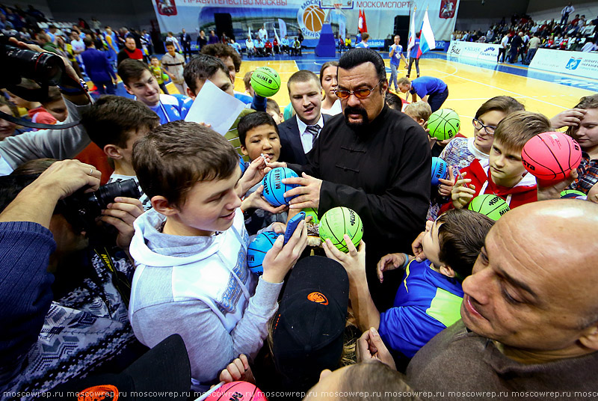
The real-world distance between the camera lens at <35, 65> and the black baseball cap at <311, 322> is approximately 88.4 cm.
